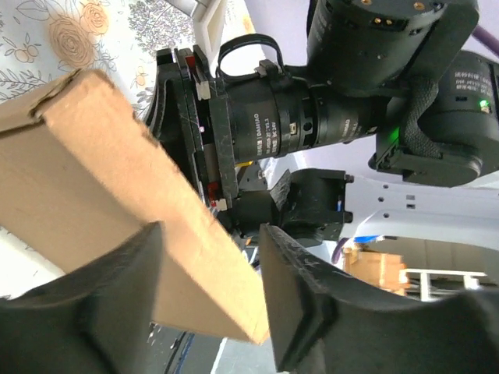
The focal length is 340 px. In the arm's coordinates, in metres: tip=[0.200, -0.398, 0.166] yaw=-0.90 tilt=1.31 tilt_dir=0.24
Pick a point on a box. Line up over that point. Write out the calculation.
Box: at (54, 161)
Spot straight below the gripper: (183, 233)
Offset right in the picture ≈ -0.054 m
Offset up in the picture ≈ 0.025 m
Picture right, in the arm's axes = (cos(yaw), sin(yaw)) = (cos(-0.90), sin(-0.90)) = (0.622, -0.783)
Picture up, in the arm's axes = (-sin(yaw), cos(yaw)) = (0.783, 0.622)
Move = offset right × picture right + offset up × picture up = -0.054 × (0.622, -0.783) + 0.025 × (0.783, 0.622) = (-0.014, 0.058) m
New position = tip + move = (0.200, -0.398) + (-0.014, 0.058) = (0.186, -0.340) m
Length of the move = √((-0.014)² + 0.058²) = 0.060 m
Lined up before moving (within 0.02 m)? 0.060 ≥ 0.02, so no
